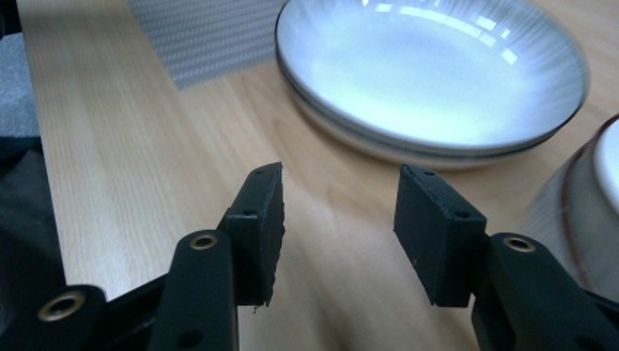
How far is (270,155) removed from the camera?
18.3 centimetres

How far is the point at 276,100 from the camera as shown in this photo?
211mm

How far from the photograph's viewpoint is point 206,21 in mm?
264

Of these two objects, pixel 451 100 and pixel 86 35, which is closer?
pixel 451 100

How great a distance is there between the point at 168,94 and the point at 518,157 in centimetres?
22.6

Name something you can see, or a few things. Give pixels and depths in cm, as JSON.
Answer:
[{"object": "plate", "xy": [438, 72], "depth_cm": 22.2}]

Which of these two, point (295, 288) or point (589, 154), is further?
point (295, 288)

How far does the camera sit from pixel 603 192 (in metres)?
0.083

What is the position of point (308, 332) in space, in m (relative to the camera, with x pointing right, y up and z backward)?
(0.000, -0.064, -0.130)

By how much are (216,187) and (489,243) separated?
13.3 centimetres

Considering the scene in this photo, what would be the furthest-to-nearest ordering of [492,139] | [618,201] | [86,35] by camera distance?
1. [86,35]
2. [492,139]
3. [618,201]

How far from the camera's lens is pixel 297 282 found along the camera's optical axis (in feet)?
0.463

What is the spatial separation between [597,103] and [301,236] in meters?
0.235

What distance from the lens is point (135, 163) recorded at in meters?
0.176

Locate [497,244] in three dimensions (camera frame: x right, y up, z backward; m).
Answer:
(0.041, -0.015, -0.068)

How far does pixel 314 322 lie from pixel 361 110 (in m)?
0.123

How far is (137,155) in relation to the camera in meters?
0.179

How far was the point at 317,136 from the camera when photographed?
7.60 inches
